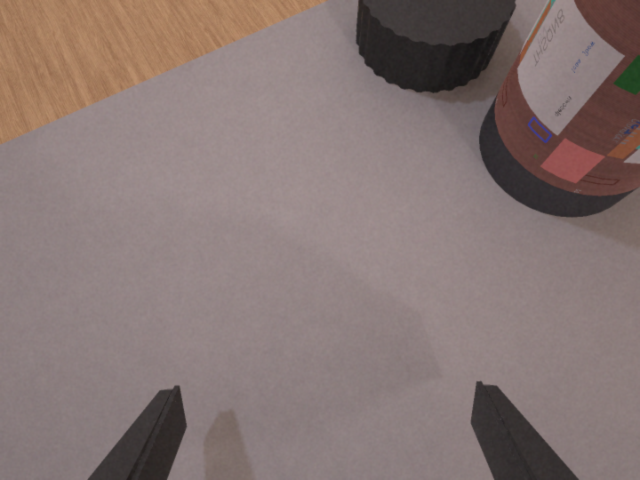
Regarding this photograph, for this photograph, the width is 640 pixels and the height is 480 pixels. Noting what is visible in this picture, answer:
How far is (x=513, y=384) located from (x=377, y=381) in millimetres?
37

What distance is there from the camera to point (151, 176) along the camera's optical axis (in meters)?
0.144

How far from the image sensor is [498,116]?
0.130 m

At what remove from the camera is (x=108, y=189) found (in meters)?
0.142

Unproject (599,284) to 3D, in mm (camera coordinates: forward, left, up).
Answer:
(128, -83, -13)

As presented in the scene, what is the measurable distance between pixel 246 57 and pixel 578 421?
15.9cm

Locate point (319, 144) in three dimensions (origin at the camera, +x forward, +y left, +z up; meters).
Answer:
(0.147, 0.000, 0.033)

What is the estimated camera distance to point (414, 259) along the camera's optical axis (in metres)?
0.132

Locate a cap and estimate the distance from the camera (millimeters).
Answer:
[430,40], 135 millimeters

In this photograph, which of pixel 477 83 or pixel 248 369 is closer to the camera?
pixel 248 369

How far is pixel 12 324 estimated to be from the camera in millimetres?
126

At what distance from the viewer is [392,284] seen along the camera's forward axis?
12.9cm

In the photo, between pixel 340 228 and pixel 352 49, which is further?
pixel 352 49

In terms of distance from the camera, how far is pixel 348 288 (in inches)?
5.06

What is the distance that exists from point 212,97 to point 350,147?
5.4 cm

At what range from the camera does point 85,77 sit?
1149 mm

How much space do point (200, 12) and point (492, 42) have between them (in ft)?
4.276

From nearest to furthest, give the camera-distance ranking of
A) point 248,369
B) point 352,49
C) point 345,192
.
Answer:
point 248,369, point 345,192, point 352,49
